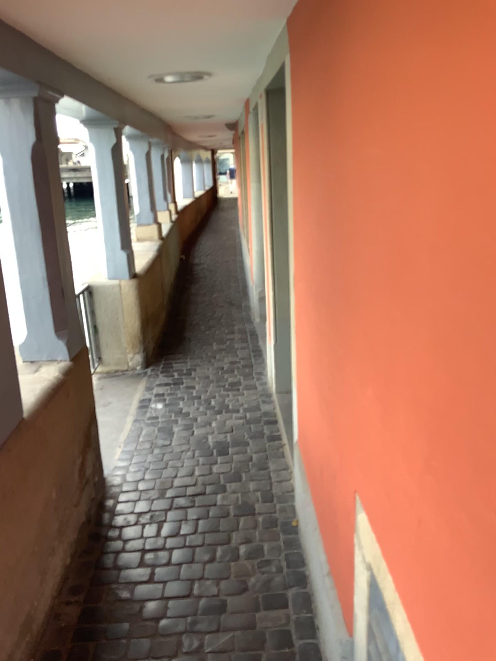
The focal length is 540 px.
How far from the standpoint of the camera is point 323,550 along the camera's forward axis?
61.7 inches

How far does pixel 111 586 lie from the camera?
2.12 m

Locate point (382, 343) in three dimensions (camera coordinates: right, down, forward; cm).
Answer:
(24, 4, 96)

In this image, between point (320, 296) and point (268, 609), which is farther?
point (268, 609)

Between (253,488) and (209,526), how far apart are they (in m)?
0.37

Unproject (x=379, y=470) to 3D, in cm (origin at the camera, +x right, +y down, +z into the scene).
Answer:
(26, 28, 105)

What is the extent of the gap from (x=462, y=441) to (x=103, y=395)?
366 centimetres

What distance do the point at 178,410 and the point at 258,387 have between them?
648 millimetres

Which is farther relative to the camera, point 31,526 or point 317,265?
point 31,526

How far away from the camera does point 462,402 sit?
62 centimetres

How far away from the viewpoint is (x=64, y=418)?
2.32 m

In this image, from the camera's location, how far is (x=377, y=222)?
3.14 ft

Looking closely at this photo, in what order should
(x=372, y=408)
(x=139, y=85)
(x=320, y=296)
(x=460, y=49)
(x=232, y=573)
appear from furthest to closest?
(x=139, y=85) → (x=232, y=573) → (x=320, y=296) → (x=372, y=408) → (x=460, y=49)

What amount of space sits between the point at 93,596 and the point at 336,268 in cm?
161

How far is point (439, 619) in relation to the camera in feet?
2.49

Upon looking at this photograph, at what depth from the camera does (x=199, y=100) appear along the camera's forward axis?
3.73 meters

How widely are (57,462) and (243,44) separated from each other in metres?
1.86

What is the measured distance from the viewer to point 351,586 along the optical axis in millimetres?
1391

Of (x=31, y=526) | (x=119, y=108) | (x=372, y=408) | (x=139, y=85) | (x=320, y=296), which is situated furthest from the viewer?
(x=119, y=108)

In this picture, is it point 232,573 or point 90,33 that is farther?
point 232,573

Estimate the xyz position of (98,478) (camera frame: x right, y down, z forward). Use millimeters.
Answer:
(-784, 814, 2857)

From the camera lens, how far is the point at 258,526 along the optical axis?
2430mm

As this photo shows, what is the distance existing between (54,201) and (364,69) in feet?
5.72
